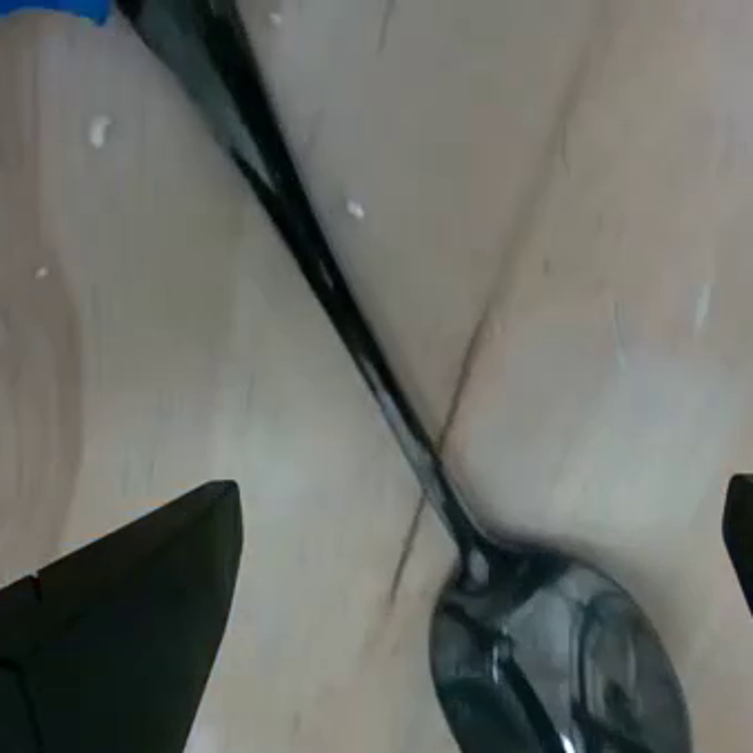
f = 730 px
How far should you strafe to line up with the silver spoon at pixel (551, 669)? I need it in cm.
1.2 cm to the right
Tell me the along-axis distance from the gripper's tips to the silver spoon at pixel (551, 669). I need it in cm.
about 1.2 cm
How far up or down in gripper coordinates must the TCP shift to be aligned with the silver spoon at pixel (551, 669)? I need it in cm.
3.9 cm down
